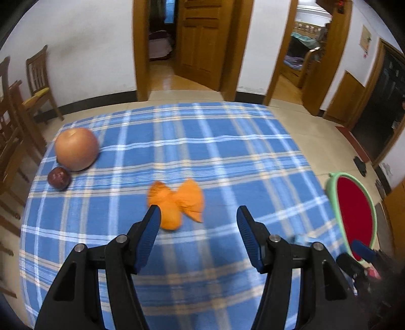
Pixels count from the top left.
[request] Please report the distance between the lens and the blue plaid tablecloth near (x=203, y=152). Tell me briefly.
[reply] Depth: 9.6 in.
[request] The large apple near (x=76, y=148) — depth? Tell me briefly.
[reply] Estimated at 6.7 in.
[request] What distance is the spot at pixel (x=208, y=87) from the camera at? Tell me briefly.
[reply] Somewhere near 67.1 in.
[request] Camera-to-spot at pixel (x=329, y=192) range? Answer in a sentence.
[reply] That's 9.2 in.
